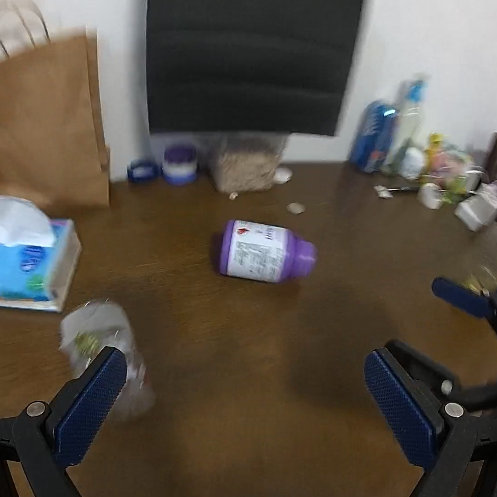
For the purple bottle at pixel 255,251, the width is 6 cm.
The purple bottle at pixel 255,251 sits 29 cm from the camera.
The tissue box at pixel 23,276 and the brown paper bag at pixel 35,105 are 22 cm apart.
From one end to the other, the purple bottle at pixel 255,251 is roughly 10 cm.
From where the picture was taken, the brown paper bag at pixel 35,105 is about 24 cm away.
